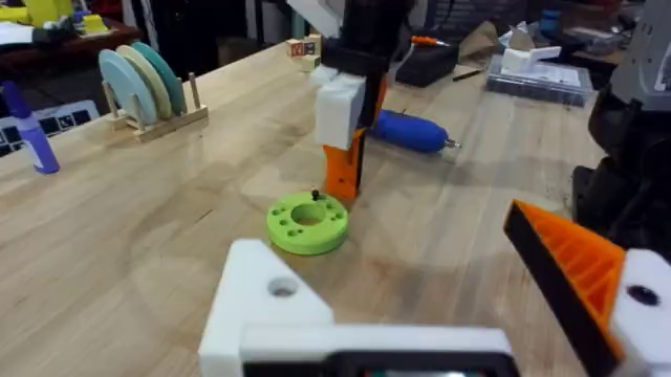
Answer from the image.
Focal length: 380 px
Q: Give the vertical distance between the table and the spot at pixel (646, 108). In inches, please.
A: around 6.3 inches
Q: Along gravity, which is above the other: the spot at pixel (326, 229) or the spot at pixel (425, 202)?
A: the spot at pixel (326, 229)
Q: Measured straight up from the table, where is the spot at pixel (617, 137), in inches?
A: around 5.0 inches
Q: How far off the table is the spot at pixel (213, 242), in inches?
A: around 0.0 inches
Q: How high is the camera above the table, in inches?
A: around 11.2 inches
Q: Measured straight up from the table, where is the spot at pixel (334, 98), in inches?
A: around 6.2 inches
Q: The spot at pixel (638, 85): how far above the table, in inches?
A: around 7.0 inches
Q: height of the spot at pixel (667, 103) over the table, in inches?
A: around 6.6 inches
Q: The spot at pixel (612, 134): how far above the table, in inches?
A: around 5.0 inches
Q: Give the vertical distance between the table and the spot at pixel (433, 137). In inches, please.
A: around 1.4 inches
